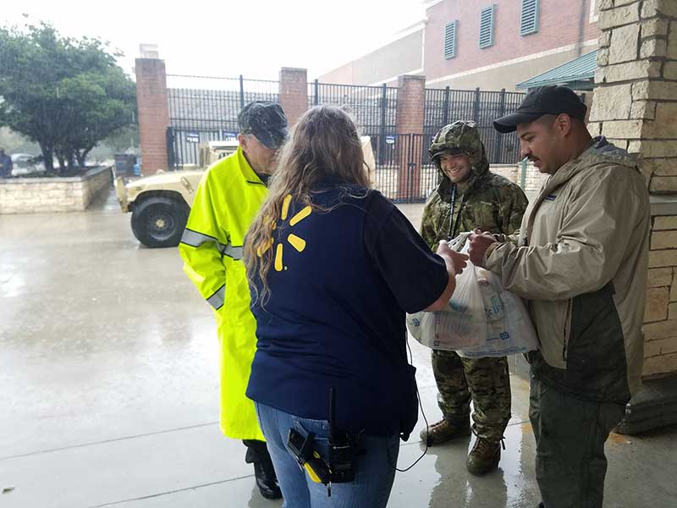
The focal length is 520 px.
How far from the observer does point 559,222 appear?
174 centimetres

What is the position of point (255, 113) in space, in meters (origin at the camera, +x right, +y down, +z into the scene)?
(-0.35, -0.60, 2.21)

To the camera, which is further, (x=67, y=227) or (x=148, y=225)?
(x=67, y=227)

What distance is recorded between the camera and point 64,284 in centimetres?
654

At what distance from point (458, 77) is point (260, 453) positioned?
24108 mm

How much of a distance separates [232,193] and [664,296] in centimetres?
252

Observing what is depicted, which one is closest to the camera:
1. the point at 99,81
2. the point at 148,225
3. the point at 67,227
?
the point at 148,225

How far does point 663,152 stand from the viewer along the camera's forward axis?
285 cm

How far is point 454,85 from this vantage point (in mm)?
24578

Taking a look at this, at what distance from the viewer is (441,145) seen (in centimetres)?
258

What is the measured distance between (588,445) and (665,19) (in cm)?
224

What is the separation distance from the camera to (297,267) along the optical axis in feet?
4.27

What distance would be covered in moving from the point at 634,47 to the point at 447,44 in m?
23.0

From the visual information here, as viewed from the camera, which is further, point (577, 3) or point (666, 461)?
point (577, 3)

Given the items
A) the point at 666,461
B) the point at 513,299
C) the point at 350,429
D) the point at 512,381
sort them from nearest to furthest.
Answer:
the point at 350,429 < the point at 513,299 < the point at 666,461 < the point at 512,381

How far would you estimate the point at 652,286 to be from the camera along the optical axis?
2.96 metres

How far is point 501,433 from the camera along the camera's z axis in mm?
2609

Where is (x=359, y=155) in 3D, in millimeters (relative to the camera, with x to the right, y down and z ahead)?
(58, -273, 1435)

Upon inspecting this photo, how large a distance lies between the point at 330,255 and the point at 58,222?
1203 cm

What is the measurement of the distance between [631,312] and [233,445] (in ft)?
7.26

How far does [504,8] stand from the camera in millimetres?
19125

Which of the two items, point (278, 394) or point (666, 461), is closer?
point (278, 394)

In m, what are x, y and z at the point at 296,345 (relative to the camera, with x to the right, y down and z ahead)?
(-0.11, 0.23, 1.33)
